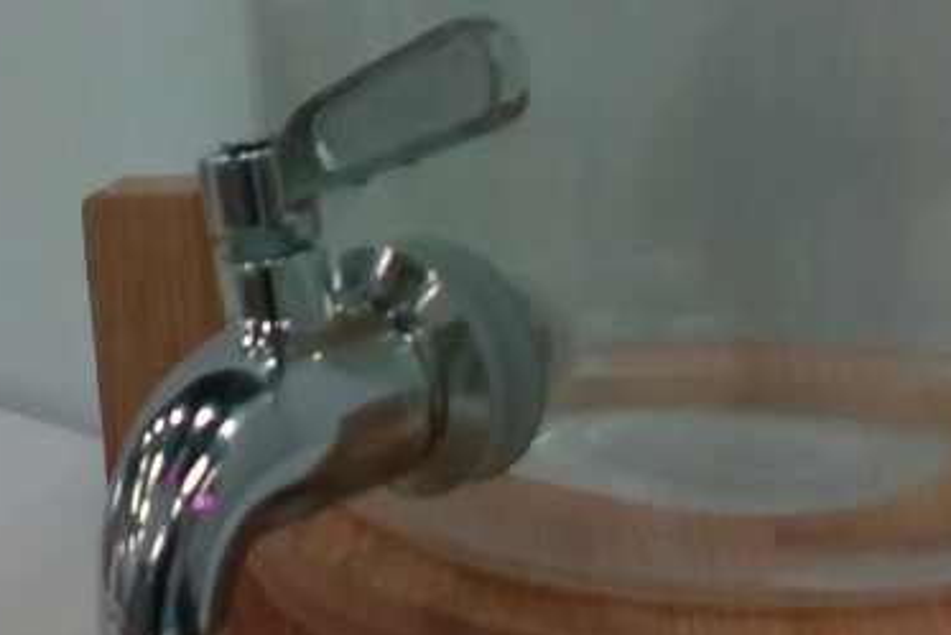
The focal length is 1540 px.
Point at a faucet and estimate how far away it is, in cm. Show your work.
Position in the image: (370, 365)
Endpoints: (209, 156), (393, 488)
Apparent span = sqrt((393 - 209)^2 + (488 - 156)^2) = 380 px
Physical span ≈ 4.7 cm
Distance from the camera = focal length * physical span / apparent span = 1540 * 4.7 / 380 = 19.0 cm
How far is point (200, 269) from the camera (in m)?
0.268
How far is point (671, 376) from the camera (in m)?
0.195
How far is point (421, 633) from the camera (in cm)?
20.3
